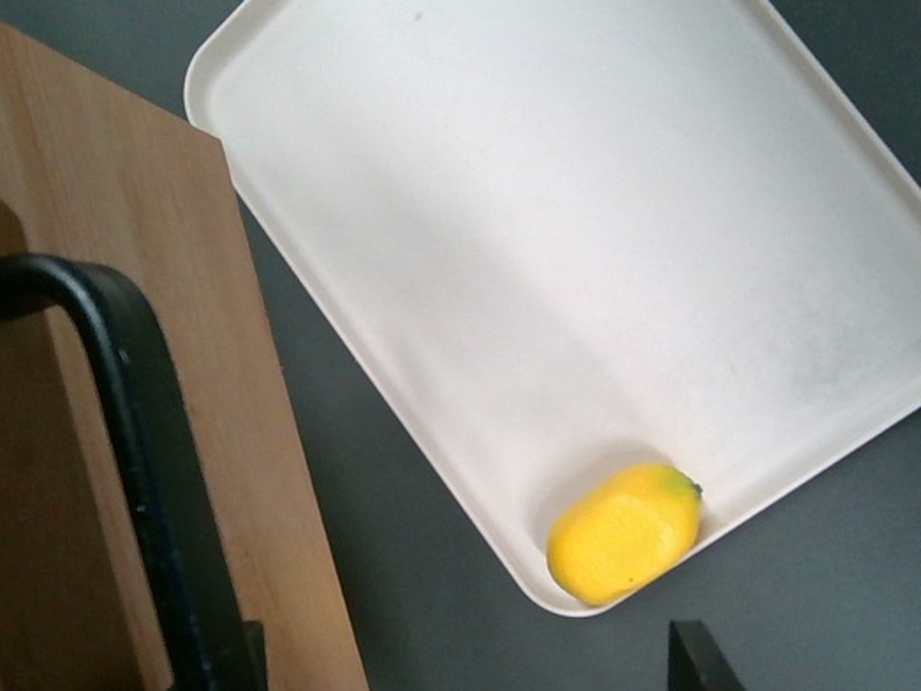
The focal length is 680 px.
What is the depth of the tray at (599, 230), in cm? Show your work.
Real span ~ 26.8 cm
Edges: (360, 360), (800, 46)
Span in pixels = sqrt((800 - 360)**2 + (360 - 46)**2) = 541 px
Depth = focal length * real span / span in pixels = 680 * 26.8 / 541 = 33.7 cm
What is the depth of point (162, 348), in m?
0.111
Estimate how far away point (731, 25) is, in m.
0.322
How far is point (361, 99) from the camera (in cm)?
36.7
